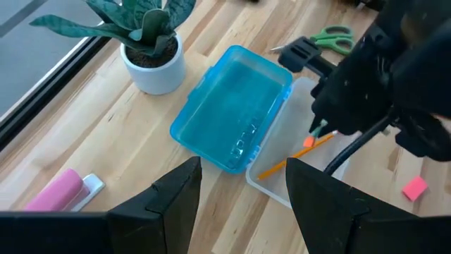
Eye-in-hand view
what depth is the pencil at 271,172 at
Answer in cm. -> I'd estimate 37.4cm.
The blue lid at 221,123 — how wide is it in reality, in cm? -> 14.5cm or so.
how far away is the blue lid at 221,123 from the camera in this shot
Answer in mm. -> It's roughly 398mm from the lens.
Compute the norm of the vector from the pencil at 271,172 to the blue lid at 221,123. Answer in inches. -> ~4.6in
